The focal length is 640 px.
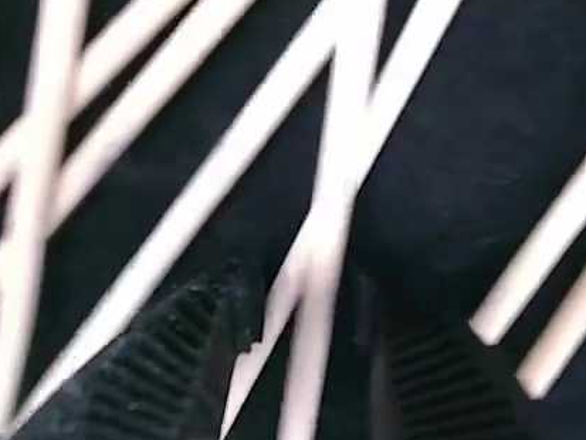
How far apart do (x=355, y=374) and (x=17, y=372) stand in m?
0.07

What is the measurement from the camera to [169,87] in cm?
10.7

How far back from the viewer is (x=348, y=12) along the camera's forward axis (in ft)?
0.33

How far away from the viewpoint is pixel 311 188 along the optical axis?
115 millimetres

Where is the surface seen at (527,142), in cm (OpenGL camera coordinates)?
(4.0, 1.3, -10.8)

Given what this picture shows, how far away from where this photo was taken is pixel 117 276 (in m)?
0.12

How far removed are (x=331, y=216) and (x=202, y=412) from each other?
4.0 centimetres

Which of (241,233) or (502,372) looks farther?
(241,233)

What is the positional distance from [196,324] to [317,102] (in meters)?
0.04

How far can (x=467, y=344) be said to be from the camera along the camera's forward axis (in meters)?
0.10

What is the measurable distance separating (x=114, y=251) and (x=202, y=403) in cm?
3.7

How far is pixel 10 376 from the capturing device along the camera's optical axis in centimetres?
13.4

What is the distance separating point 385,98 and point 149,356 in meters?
0.06

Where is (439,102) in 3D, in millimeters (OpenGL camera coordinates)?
(24, 19, -106)

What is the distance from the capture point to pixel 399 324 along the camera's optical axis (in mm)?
107

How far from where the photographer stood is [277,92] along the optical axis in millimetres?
107

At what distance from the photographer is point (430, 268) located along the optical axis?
12.1cm

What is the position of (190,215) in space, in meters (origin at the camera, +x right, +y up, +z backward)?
(-0.019, 0.001, -0.118)

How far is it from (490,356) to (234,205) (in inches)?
1.99
